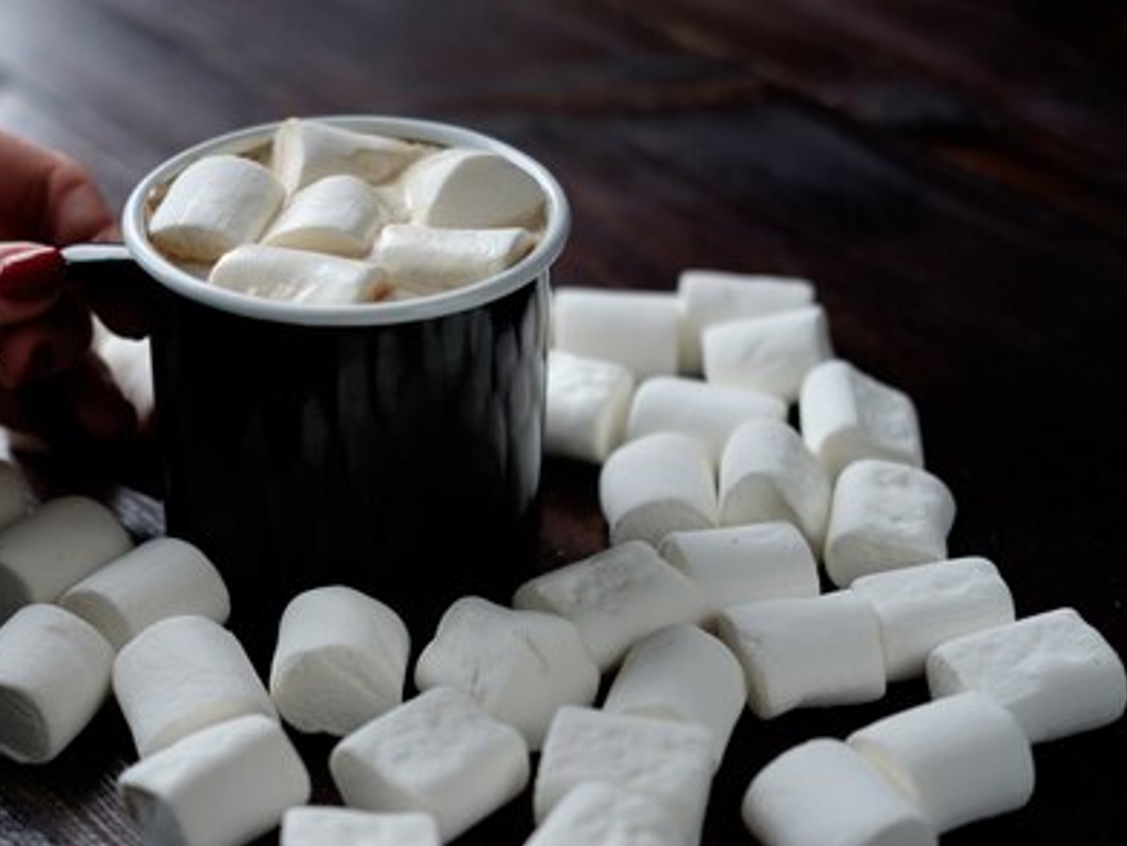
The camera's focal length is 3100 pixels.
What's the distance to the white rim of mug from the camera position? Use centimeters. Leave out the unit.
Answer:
57.7
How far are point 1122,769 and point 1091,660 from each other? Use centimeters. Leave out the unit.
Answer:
2.2
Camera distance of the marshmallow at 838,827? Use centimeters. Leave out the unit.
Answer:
55.9
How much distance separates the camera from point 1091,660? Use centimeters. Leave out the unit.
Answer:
59.8
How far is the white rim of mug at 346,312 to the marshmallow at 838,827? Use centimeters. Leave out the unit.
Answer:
13.1
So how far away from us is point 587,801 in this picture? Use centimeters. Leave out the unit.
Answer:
55.8
